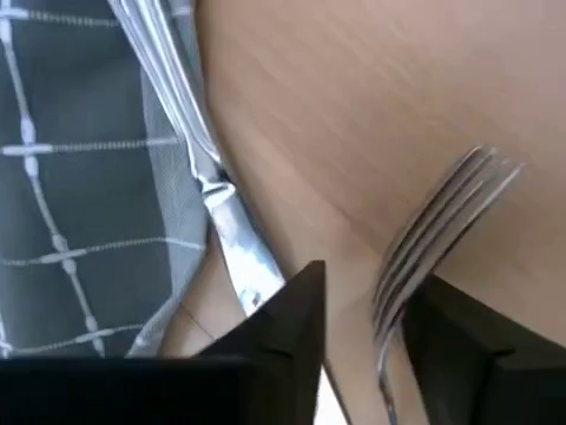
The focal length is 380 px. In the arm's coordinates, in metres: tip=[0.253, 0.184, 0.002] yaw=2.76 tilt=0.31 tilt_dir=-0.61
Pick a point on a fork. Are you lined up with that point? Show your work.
Fork: pixel (471, 187)
Where the gripper would land: (378, 258)
Error right in the image ≈ 0.026 m
Error up in the image ≈ 0.027 m
Image right, in the arm's axes = (cos(yaw), sin(yaw)) = (cos(2.76), sin(2.76)) = (-0.928, 0.372)
Image up, in the arm's axes = (-sin(yaw), cos(yaw)) = (-0.372, -0.928)
Move = error right * image right + error up * image up = 0.026 * (-0.928, 0.372) + 0.027 * (-0.372, -0.928) = (-0.034, -0.015) m
New position = tip + move = (0.253, 0.184) + (-0.034, -0.015) = (0.219, 0.169) m
Length of the move = sqrt((-0.034)^2 + (-0.015)^2) = 0.037 m
Lined up (within 0.02 m)? 0.037 >= 0.02, so no
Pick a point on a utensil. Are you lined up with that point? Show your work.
Utensil: pixel (256, 278)
Where the gripper would land: (378, 258)
Error right in the image ≈ -0.037 m
Error up in the image ≈ -0.007 m
Image right, in the arm's axes = (cos(yaw), sin(yaw)) = (cos(2.76), sin(2.76)) = (-0.928, 0.372)
Image up, in the arm's axes = (-sin(yaw), cos(yaw)) = (-0.372, -0.928)
Move = error right * image right + error up * image up = -0.037 * (-0.928, 0.372) + (-0.007) * (-0.372, -0.928) = (0.037, -0.007) m
New position = tip + move = (0.253, 0.184) + (0.037, -0.007) = (0.290, 0.177) m
Length of the move = sqrt(0.037^2 + (-0.007)^2) = 0.038 m
Lined up (within 0.02 m)? 0.038 >= 0.02, so no
